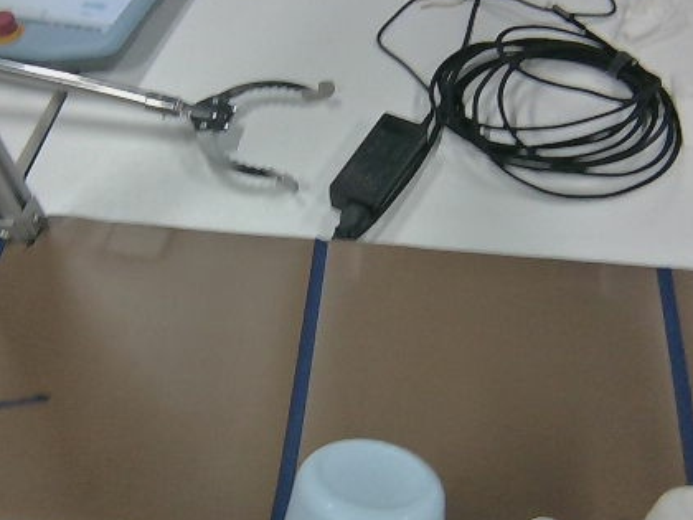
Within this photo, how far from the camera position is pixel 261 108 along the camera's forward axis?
29.17 inches

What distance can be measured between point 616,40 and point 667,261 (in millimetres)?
272

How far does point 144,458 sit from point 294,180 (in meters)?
0.301

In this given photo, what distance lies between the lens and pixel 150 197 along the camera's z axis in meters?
0.680

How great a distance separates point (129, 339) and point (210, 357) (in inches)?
2.32

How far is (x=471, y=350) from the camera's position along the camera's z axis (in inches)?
19.62

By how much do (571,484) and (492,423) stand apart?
0.056 metres

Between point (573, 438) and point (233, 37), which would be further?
point (233, 37)

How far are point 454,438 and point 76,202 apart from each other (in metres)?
0.410

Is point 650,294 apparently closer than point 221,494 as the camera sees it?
No

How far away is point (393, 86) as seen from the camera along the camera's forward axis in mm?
751

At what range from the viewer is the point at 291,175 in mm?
686

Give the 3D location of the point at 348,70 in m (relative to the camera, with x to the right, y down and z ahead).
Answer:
(0.002, -0.191, 0.769)

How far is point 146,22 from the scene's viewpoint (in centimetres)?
82.9

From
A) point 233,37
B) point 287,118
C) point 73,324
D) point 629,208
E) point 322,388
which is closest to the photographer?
point 322,388

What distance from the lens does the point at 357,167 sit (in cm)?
65.5

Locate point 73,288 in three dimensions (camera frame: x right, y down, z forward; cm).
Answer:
(-19.4, 2.0, 53.6)

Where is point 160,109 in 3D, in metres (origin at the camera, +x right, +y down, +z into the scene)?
(-0.175, -0.141, 0.714)

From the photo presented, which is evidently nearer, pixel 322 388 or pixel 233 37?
pixel 322 388

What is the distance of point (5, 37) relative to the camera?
76.7cm

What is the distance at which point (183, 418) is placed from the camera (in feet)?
1.567

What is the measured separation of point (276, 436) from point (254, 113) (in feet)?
1.219

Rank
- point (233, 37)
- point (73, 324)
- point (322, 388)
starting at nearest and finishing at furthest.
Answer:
point (322, 388) < point (73, 324) < point (233, 37)
